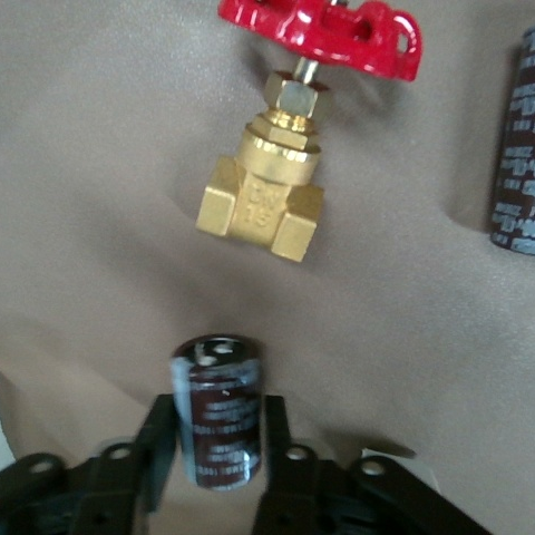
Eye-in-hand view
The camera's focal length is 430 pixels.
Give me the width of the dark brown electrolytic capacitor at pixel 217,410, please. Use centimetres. 2.8 cm
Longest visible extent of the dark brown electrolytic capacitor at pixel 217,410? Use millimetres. 52 mm
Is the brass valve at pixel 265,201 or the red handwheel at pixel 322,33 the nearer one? The red handwheel
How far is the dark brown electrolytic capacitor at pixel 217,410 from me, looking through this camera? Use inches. 5.5 in
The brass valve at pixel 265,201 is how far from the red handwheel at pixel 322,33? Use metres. 0.046 m
